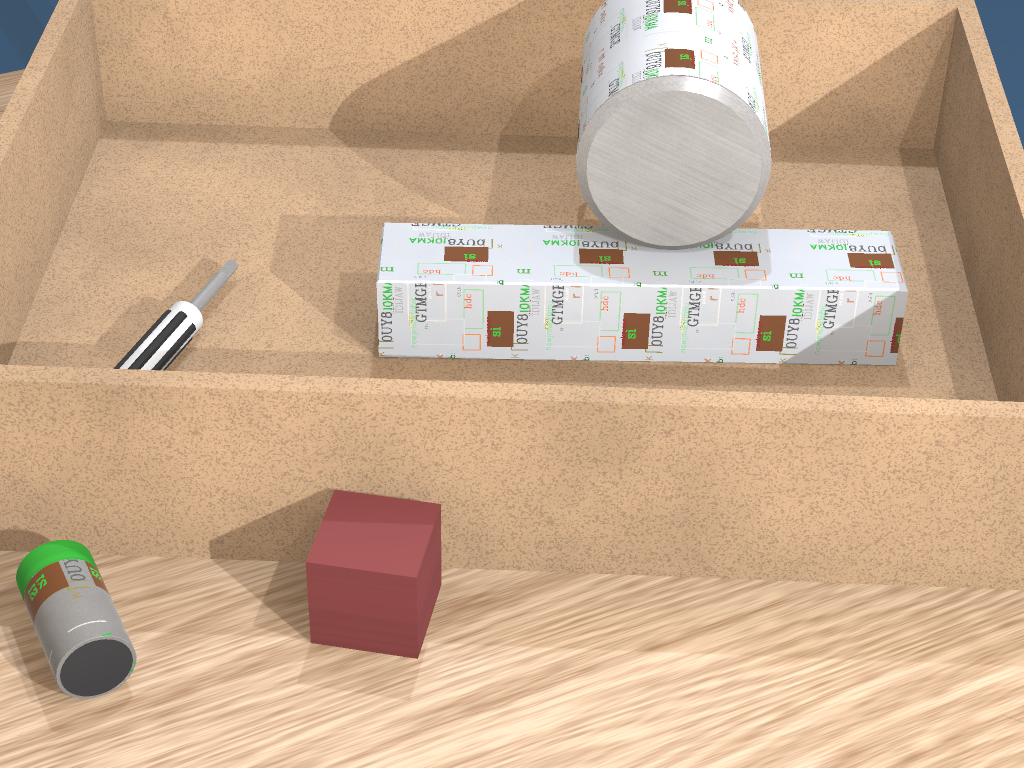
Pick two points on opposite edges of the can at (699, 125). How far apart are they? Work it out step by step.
Physical size ≈ 7.1 cm
Edge pixels: (578, 125), (766, 125)
Size in the image = 766 - 578 = 188 px
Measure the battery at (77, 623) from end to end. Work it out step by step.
Physical size ≈ 5.5 cm
Edge pixels: (45, 543), (106, 693)
Size in the image = √((106 - 45)² + (693 - 543)²) = 162 px
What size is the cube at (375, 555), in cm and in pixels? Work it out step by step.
Physical size ≈ 5.1 cm
Edge pixels: (362, 650), (384, 496)
Size in the image = √((384 - 362)² + (650 - 496)²) = 156 px
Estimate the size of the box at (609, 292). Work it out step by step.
Physical size ≈ 20.2 cm
Edge pixels: (377, 289), (906, 298)
Size in the image = √((906 - 377)² + (298 - 289)²) = 529 px
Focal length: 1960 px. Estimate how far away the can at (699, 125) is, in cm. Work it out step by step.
Depth = focal length × physical size / size in the image = 1960 × 7.1 / 188 = 74.0 cm
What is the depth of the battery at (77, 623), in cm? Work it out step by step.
Depth = focal length × physical size / size in the image = 1960 × 5.5 / 162 = 66.5 cm
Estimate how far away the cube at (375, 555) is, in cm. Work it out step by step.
Depth = focal length × physical size / size in the image = 1960 × 5.1 / 156 = 64.1 cm
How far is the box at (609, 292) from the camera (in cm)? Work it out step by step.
Depth = focal length × physical size / size in the image = 1960 × 20.2 / 529 = 74.8 cm
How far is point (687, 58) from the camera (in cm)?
73.8
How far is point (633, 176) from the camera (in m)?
0.744
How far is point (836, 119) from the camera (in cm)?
89.5
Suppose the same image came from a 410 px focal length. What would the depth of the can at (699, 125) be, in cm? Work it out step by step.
Depth = focal length × physical size / size in the image = 410 × 7.1 / 188 = 15.5 cm
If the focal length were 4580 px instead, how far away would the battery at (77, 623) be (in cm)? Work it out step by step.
Depth = focal length × physical size / size in the image = 4580 × 5.5 / 162 = 155.5 cm
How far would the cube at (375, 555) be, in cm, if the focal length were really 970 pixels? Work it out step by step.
Depth = focal length × physical size / size in the image = 970 × 5.1 / 156 = 31.7 cm
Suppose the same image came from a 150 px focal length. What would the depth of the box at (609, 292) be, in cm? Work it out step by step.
Depth = focal length × physical size / size in the image = 150 × 20.2 / 529 = 5.7 cm
